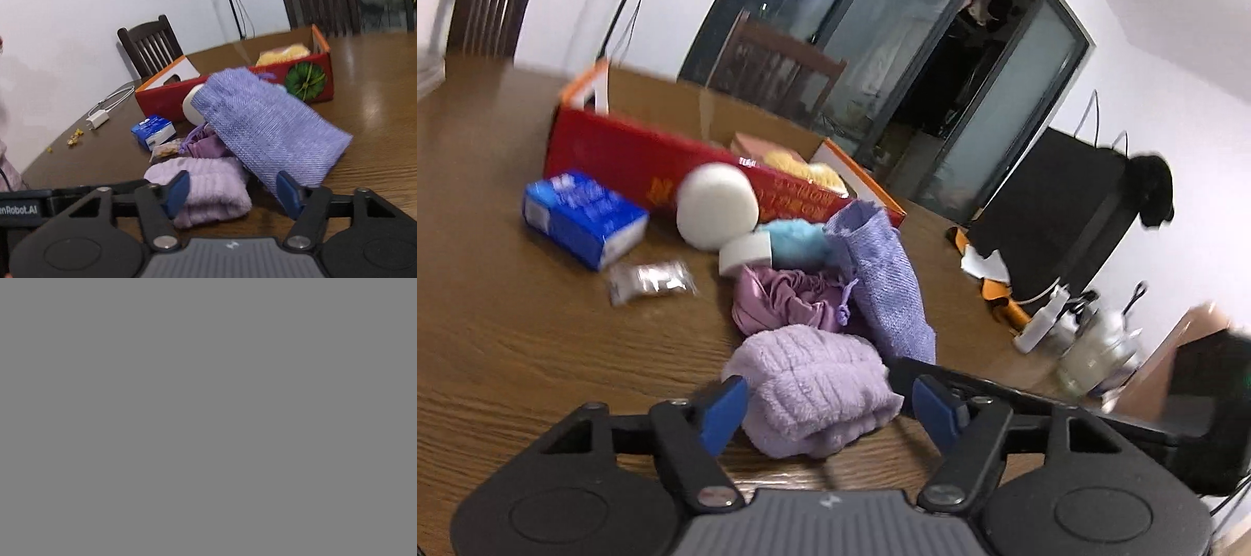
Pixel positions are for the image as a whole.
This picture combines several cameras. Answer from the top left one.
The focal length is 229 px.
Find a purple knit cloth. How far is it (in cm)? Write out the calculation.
Location: (263, 127)
Edges: (202, 87), (326, 175)
Size in pixels = √((326 - 202)² + (175 - 87)²) = 152 px
Actual size ≈ 13.6 cm
Depth = focal length · actual size / size in pixels = 229 · 13.6 / 152 = 20.5 cm
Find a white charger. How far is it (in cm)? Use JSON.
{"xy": [98, 119], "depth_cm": 50.8}
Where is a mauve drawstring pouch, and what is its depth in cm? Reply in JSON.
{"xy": [205, 145], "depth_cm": 21.8}
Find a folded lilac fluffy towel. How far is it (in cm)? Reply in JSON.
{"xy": [208, 189], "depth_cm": 17.5}
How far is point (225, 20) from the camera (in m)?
1.851
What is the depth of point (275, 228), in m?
0.163
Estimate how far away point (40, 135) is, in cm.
53.4
